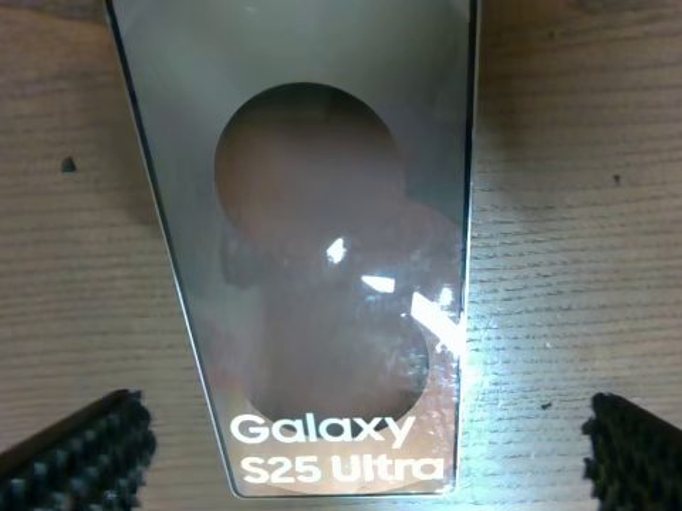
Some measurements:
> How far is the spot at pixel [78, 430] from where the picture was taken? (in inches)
About 3.0 inches
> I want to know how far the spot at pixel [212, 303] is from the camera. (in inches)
About 5.0 inches
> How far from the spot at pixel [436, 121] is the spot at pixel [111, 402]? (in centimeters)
About 8.6 centimeters
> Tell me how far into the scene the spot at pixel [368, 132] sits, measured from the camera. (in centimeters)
About 10.4 centimeters
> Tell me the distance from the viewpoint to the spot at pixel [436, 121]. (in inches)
About 4.0 inches
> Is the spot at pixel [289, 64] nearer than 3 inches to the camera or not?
No
